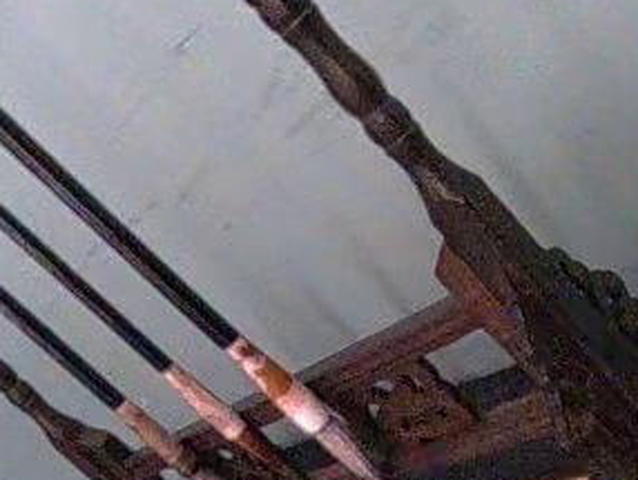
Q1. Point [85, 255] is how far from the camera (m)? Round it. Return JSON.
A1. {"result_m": 0.53}

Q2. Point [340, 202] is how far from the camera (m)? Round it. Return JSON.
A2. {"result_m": 0.42}

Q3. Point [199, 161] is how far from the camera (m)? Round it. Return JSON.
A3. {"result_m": 0.44}

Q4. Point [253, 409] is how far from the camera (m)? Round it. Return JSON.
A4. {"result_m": 0.34}

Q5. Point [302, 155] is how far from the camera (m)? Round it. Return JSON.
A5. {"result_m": 0.41}

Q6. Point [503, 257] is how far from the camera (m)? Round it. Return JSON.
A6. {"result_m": 0.25}

